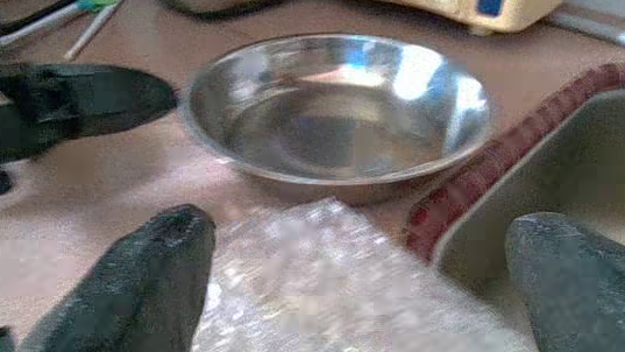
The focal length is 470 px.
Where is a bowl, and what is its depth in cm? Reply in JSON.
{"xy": [335, 105], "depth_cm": 27.9}
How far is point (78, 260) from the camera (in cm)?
19.7
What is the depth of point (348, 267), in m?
0.140
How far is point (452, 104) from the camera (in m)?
0.255
